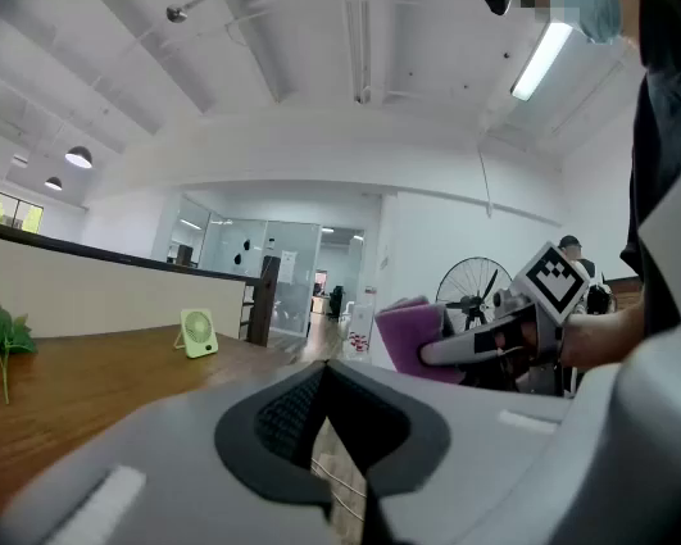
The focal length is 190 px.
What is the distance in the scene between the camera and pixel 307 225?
3979mm

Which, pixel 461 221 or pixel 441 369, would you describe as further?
pixel 461 221

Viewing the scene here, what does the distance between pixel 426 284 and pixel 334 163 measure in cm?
159.7

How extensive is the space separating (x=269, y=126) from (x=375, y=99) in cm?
141.3

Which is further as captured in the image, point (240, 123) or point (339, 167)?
point (240, 123)

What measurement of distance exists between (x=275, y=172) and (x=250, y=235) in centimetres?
237.8

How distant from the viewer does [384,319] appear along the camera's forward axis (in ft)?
0.66

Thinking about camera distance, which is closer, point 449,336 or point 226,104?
point 449,336

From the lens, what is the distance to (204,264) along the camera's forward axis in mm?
3676

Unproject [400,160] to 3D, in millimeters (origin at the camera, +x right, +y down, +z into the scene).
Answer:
(676, -1220, 1914)

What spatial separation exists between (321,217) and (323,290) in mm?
1576

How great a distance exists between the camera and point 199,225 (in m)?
3.51

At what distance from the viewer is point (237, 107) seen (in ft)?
7.44

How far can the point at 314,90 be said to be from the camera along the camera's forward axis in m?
2.00

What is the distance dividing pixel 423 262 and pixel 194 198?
425.1cm

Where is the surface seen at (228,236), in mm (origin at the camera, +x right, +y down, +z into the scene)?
(-2572, -831, 4019)

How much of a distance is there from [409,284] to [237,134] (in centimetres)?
296.5

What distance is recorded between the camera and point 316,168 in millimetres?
1978

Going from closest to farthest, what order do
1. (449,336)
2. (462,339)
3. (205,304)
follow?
(462,339) → (449,336) → (205,304)

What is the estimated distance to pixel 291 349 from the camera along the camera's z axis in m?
2.90

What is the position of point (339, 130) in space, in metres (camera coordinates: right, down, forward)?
(0.008, -1.726, 2.027)

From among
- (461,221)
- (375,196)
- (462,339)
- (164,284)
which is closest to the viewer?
(462,339)

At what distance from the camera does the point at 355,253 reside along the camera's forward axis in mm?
4097
